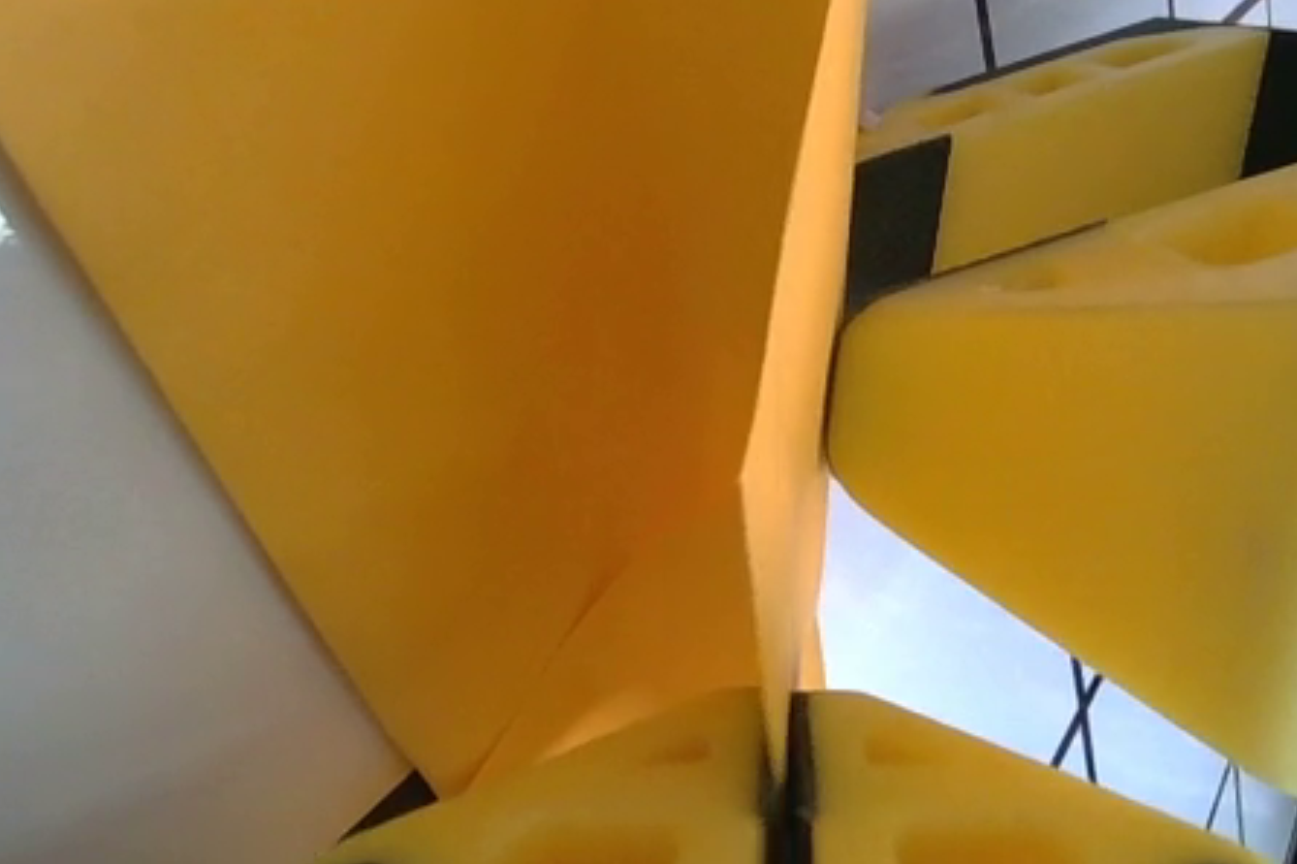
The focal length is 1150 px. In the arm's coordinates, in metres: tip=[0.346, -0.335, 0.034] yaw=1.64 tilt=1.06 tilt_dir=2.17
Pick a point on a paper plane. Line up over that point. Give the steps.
Paper plane: pixel (431, 144)
Going straight down, the gripper lands at: (627, 702)
Gap right in the image ≈ -0.020 m
Gap up in the image ≈ 0.048 m
Image right, in the arm's axes = (cos(yaw), sin(yaw)) = (cos(1.64), sin(1.64)) = (-0.069, 0.998)
Image up, in the arm's axes = (-sin(yaw), cos(yaw)) = (-0.998, -0.069)
Move = gap right * image right + gap up * image up = -0.020 * (-0.069, 0.998) + 0.048 * (-0.998, -0.069) = (-0.047, -0.023) m
Target = tip + move = (0.346, -0.335) + (-0.047, -0.023) = (0.299, -0.358) m
Length of the move = sqrt((-0.047)^2 + (-0.023)^2) = 0.052 m
Lined up before moving (within 0.02 m)? 0.052 >= 0.02, so no
